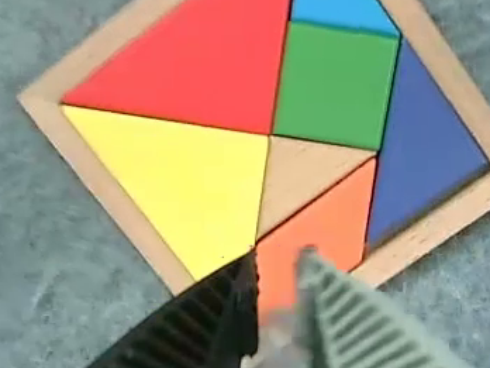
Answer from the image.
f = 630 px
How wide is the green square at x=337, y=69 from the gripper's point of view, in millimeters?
34 mm wide.
